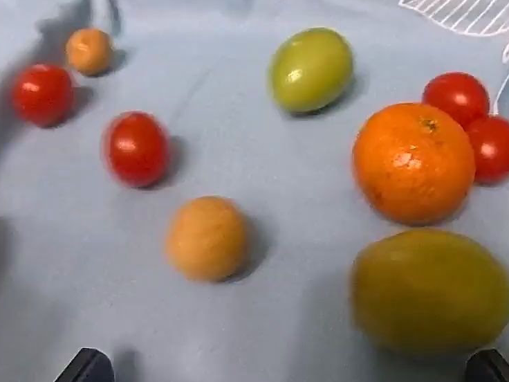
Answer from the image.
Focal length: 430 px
Prompt: Would panning the wrist camera slightly left bring the red tomato at (137,149) nearer the image centre?
Response: yes

Prompt: Which direction, left or right from the camera's perspective, does the green tomato at (311,69) travel if someone pushes it directly toward the small tan fruit at (207,239)?
Response: left

Prompt: For a time-of-flight sensor at the lens, would the small tan fruit at (207,239) or the small orange-brown fruit at (90,52) return its echo earlier? Answer the small tan fruit at (207,239) or the small orange-brown fruit at (90,52).
Response: the small tan fruit

Prompt: If y grows downward from the top of the photo, does the red tomato at (137,149) have a smaller y than the small tan fruit at (207,239)?
Response: yes

Prompt: Rotate the picture 270 degrees clockwise. Does the green tomato at (311,69) end up above or below the small orange-brown fruit at (90,52)?
Response: above

Prompt: If this photo were turned upside down, would the small tan fruit at (207,239) show up to the right or left of the small orange-brown fruit at (90,52)?
Response: left

